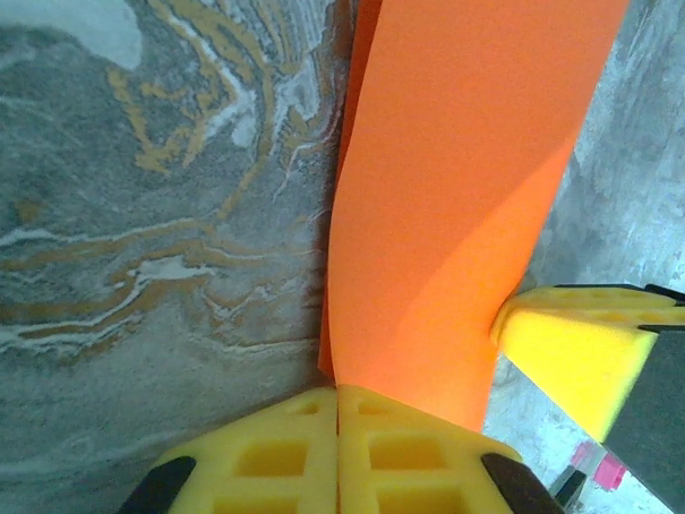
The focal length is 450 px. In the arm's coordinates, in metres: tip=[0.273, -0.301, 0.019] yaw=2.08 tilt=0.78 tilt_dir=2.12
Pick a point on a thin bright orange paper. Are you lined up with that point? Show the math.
Thin bright orange paper: pixel (487, 60)
Where the gripper would land if lowered straight down: (322, 401)
Gap right in the picture ≈ 0.044 m
Gap up in the picture ≈ 0.067 m
Picture right, in the arm's axes = (cos(yaw), sin(yaw)) = (cos(2.08), sin(2.08)) = (-0.487, 0.873)
Picture up, in the arm's axes = (-sin(yaw), cos(yaw)) = (-0.873, -0.487)
Move = gap right * picture right + gap up * picture up = 0.044 * (-0.487, 0.873) + 0.067 * (-0.873, -0.487) = (-0.080, 0.006) m
Goal = tip + move = (0.273, -0.301) + (-0.080, 0.006) = (0.193, -0.295) m
Distance to move = sqrt((-0.080)^2 + 0.006^2) = 0.080 m
Lined up (within 0.02 m)? 0.080 >= 0.02, so no
